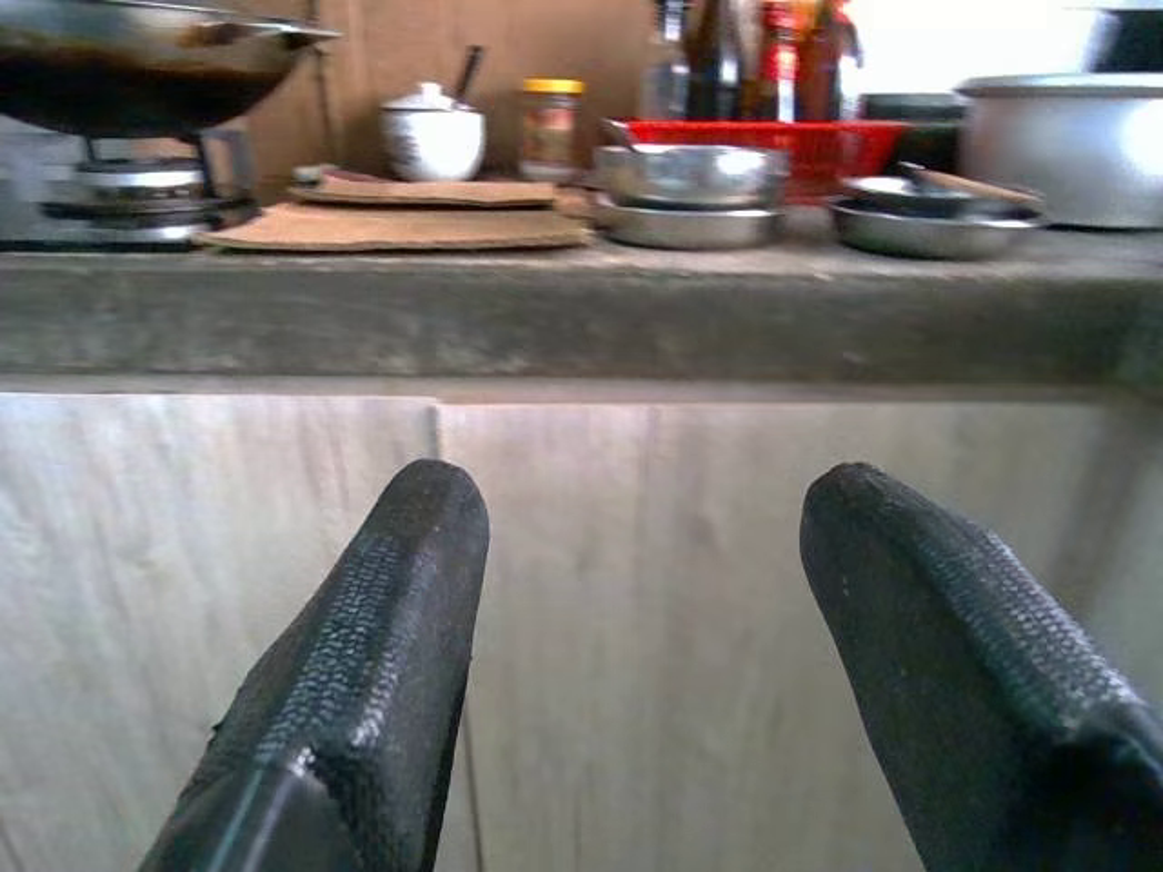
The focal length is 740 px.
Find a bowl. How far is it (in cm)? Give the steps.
Position in the image: (656, 177)
Edge pixels: (598, 178), (785, 178)
Size in the image = 785 - 598 = 187 px
Actual size ~ 13.7 cm
Distance from the camera = focal length * actual size / size in the image = 740 * 13.7 / 187 = 54.2 cm
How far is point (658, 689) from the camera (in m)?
0.61
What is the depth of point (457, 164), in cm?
86.6
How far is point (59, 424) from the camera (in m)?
0.53
